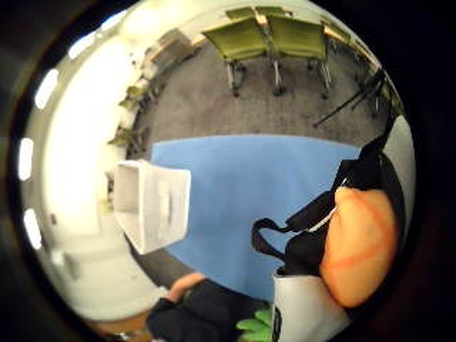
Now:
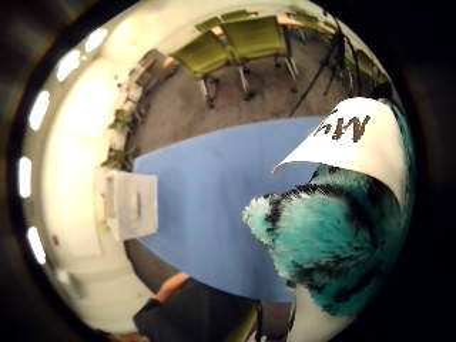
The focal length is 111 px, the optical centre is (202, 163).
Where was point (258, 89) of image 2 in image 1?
[289, 86]
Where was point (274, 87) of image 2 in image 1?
[305, 89]
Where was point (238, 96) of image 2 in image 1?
[267, 89]
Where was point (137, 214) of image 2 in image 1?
[167, 221]
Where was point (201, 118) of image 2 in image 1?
[223, 106]
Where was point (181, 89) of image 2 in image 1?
[202, 72]
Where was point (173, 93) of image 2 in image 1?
[192, 75]
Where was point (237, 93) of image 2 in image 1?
[265, 86]
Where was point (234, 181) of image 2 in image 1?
[299, 198]
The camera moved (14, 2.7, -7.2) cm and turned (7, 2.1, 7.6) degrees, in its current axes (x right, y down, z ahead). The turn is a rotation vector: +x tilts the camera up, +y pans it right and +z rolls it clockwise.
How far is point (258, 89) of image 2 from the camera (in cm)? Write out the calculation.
In image 1: (289, 86)
Lens distortion: too large to triangulate
Estimated depth ≈ 100.4 cm
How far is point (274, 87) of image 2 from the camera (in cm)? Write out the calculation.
In image 1: (305, 89)
Lens distortion: too large to triangulate
Estimated depth ≈ 90.3 cm
